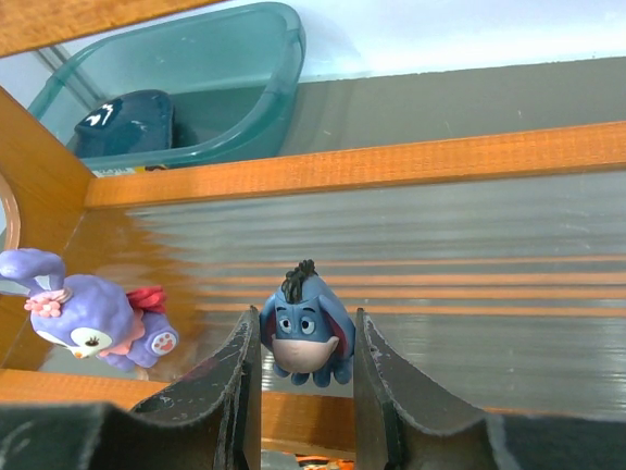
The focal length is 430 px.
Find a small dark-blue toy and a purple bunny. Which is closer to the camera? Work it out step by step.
Small dark-blue toy: at (308, 328), depth ≈ 13.1 cm
Purple bunny: at (83, 313), depth ≈ 15.3 cm
Comparison: 13.1 < 15.3
Closer to the camera: small dark-blue toy
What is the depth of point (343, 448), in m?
0.144
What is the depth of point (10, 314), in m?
0.223
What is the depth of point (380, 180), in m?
0.207
